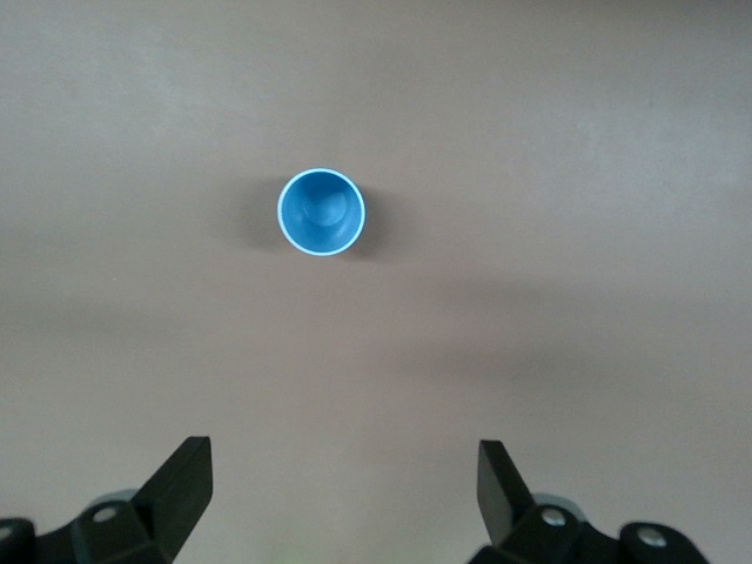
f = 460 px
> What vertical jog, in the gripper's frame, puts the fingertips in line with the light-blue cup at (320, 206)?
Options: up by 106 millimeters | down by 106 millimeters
up by 106 millimeters
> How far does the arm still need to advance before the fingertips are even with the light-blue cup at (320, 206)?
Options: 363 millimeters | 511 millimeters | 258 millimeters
363 millimeters
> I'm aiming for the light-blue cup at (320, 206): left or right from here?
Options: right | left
left
